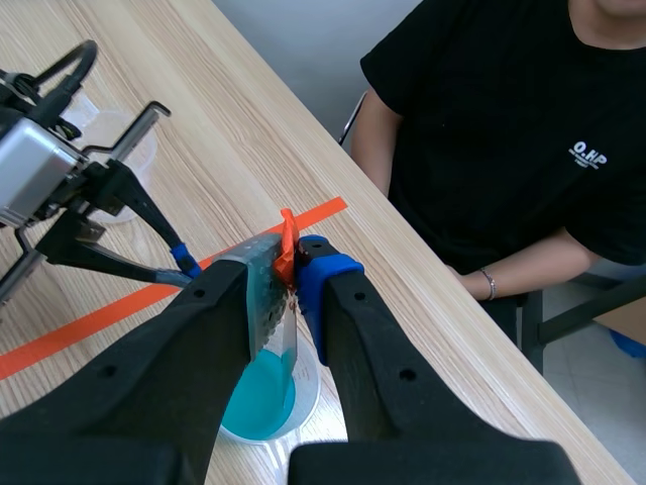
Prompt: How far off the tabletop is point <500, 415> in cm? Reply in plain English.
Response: Its height is 0.0 cm.

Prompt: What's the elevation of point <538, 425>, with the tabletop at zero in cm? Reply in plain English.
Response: It's 0.0 cm up.

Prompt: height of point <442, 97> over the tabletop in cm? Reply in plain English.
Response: It's 6.1 cm up.

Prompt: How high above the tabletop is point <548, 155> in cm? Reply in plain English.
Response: It's 9.2 cm up.

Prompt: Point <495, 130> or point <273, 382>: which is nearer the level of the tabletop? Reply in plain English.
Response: Point <273, 382> is lower.

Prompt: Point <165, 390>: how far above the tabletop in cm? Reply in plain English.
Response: Its height is 32.2 cm.

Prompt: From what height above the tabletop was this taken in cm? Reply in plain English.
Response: The camera is at 40.0 cm.

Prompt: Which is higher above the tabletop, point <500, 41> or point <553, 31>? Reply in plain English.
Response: It's point <553, 31>.

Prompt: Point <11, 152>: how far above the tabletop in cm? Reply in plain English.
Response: It's 25.1 cm up.

